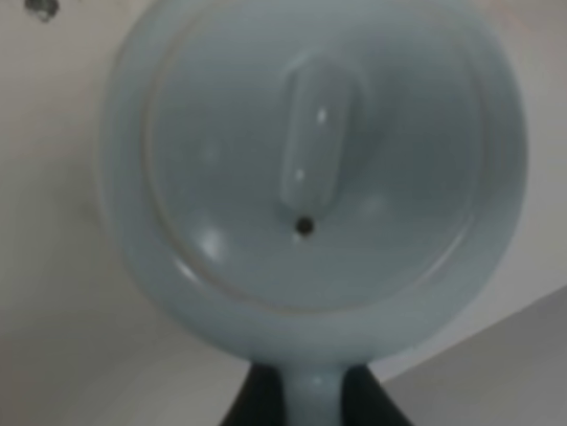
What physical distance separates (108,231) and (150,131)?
0.163ft

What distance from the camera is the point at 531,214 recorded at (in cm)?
34.1

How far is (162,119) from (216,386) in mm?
161

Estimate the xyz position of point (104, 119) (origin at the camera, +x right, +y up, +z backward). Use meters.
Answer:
(-0.061, 0.031, -0.217)

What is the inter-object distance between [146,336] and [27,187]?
0.305 feet

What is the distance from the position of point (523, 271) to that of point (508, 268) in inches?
0.52

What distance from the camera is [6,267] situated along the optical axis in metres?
0.237

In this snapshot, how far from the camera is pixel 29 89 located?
0.668ft

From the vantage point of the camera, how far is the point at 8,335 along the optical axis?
0.836ft

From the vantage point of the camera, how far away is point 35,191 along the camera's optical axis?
22.4 centimetres

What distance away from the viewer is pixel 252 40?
20.8 centimetres

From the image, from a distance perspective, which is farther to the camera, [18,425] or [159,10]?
[18,425]

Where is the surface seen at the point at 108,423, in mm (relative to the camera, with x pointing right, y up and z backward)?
(-84, -101, -306)

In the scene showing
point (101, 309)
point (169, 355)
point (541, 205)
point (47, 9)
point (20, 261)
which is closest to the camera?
point (47, 9)

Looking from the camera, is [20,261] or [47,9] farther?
[20,261]

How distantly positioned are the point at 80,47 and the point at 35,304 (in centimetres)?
10.6

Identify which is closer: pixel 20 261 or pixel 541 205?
pixel 20 261

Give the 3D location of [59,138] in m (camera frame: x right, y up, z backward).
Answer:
(-0.076, 0.025, -0.216)

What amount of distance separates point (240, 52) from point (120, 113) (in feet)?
0.148

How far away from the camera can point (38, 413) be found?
0.286m

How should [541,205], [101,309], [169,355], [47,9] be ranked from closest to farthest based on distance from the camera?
[47,9]
[101,309]
[169,355]
[541,205]

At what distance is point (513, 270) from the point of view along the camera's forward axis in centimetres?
36.5

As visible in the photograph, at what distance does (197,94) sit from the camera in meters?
0.210
